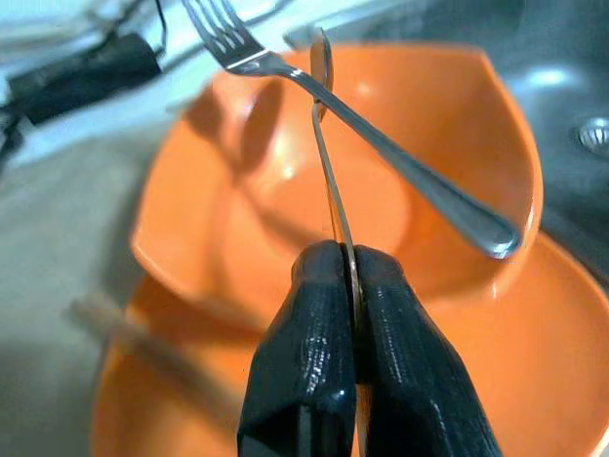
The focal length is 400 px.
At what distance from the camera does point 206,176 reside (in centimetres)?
23.1

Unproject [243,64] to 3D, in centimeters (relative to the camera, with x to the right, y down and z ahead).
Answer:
(-3.1, -8.2, 19.9)

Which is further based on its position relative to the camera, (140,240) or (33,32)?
(33,32)

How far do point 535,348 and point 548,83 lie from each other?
596mm

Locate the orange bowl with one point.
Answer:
(453,124)

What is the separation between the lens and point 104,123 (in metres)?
0.364

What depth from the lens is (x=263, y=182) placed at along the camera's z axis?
0.253 m

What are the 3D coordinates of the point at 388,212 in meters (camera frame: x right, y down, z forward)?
(0.051, -0.010, 0.238)

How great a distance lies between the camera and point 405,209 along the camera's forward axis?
0.238 meters

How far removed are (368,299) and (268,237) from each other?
0.168 m

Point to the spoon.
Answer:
[331, 183]

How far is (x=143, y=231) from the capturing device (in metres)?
0.180

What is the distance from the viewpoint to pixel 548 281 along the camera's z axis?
0.193m

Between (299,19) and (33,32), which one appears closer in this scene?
(33,32)

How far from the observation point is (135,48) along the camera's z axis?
0.397 meters

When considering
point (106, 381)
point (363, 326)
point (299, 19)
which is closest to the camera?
point (363, 326)

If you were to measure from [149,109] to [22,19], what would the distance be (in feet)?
0.467

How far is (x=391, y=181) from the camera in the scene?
24.9 centimetres

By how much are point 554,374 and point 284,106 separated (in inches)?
8.11
